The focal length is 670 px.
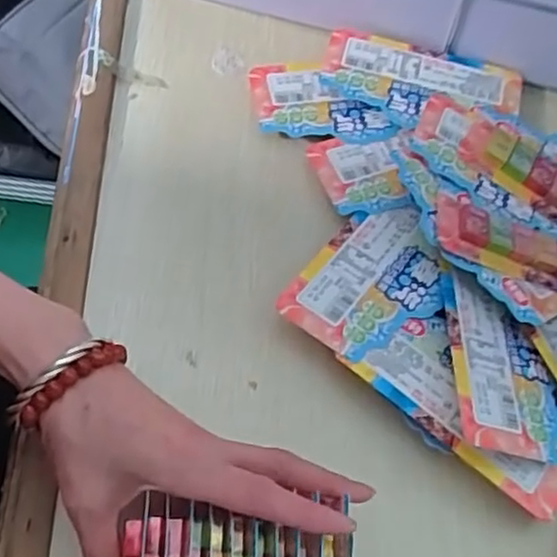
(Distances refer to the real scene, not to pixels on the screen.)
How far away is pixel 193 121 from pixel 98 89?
0.071 metres

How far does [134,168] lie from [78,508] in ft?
0.830

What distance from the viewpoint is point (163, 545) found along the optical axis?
0.320m

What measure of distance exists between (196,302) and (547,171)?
0.827ft

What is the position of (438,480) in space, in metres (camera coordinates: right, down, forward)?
(0.089, 0.112, 0.365)

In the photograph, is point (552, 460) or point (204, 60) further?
point (204, 60)

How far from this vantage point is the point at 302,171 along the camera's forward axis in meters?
0.460

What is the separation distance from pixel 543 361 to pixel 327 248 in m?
0.148

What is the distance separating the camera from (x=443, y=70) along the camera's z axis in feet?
1.622

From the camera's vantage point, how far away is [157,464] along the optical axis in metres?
0.301

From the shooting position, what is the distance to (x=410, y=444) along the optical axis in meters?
0.369

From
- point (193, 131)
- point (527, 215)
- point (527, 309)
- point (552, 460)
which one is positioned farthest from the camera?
point (193, 131)

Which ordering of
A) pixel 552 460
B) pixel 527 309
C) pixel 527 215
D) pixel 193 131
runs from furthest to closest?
1. pixel 193 131
2. pixel 527 215
3. pixel 527 309
4. pixel 552 460

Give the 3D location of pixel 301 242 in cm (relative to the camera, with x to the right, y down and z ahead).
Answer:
(1.5, -2.3, 43.2)

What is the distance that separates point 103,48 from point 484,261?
31.4 cm

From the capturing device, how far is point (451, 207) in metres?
0.421

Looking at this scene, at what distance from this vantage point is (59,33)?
1102 millimetres

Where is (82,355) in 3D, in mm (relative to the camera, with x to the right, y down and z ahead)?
(-91, 36, 311)

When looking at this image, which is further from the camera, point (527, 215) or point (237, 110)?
point (237, 110)

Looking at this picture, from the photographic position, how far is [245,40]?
20.26 inches

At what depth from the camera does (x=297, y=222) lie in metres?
0.441

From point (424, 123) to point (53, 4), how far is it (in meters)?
0.887

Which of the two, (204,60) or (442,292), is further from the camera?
(204,60)
